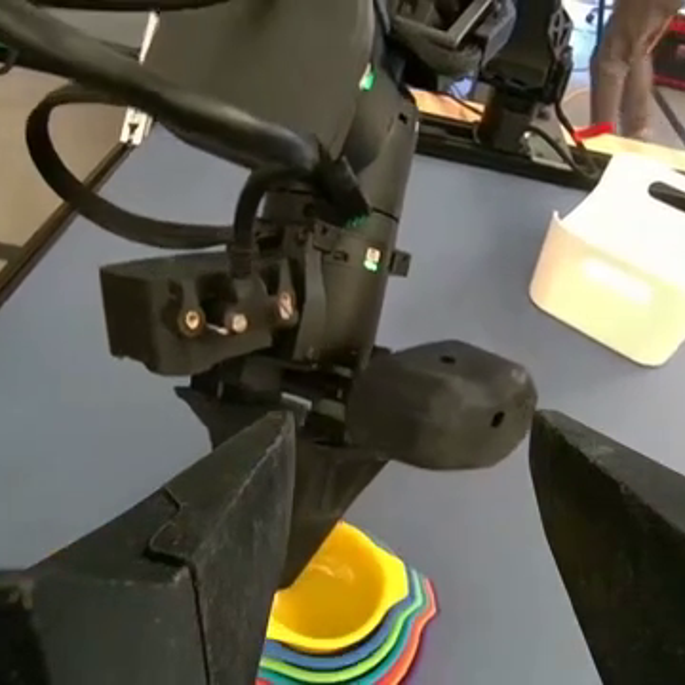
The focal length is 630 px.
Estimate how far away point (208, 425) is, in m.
0.27
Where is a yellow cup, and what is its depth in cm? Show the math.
Position in the image: (332, 607)
Edges: (294, 648), (381, 549)
Span in pixels = sqrt((381 - 294)^2 + (648 - 549)^2) = 132 px
Real span: about 5.7 cm
Depth = focal length * real span / span in pixels = 630 * 5.7 / 132 = 27.2 cm
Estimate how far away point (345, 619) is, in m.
0.28
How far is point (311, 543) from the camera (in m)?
0.25
